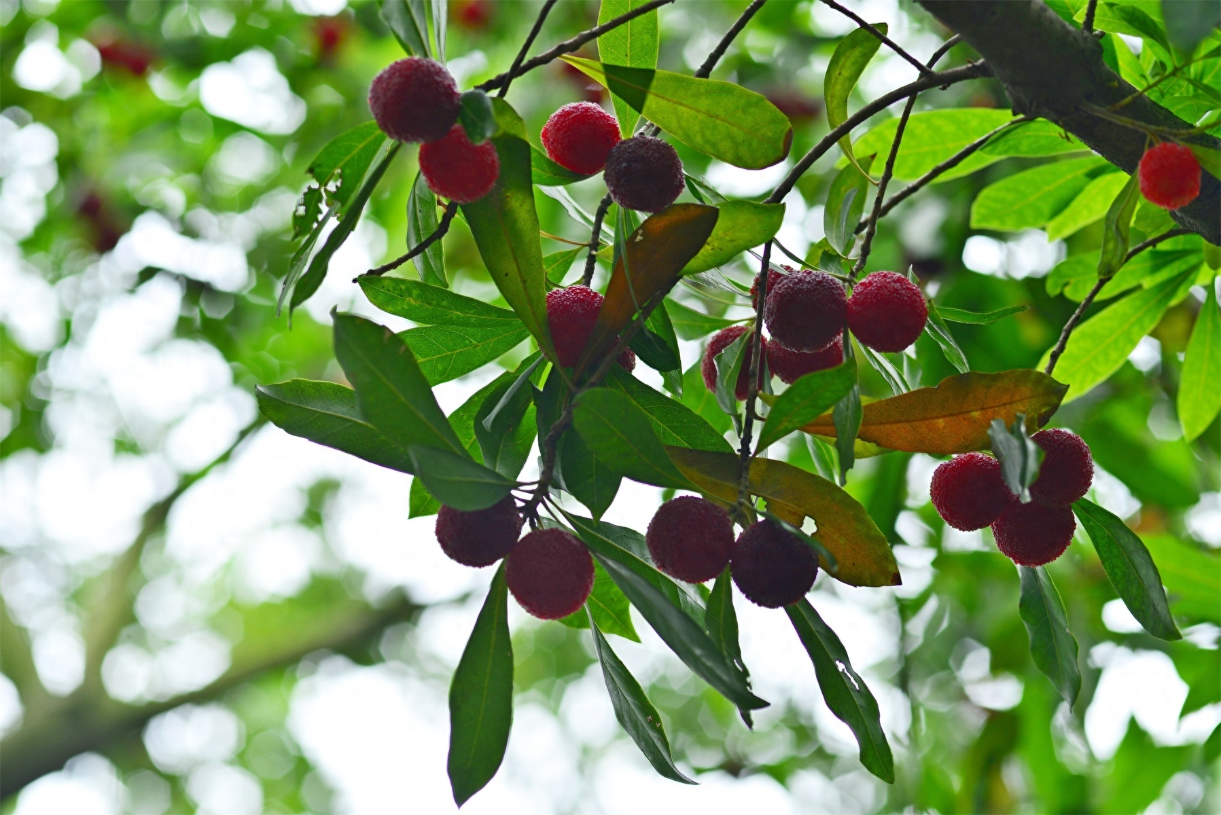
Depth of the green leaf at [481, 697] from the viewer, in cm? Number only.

41.5

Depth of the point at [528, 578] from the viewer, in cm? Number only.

41.4

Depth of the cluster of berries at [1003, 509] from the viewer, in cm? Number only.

45.1

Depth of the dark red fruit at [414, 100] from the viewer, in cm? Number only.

39.6

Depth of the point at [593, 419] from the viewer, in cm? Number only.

38.9

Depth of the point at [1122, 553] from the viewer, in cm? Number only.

45.7

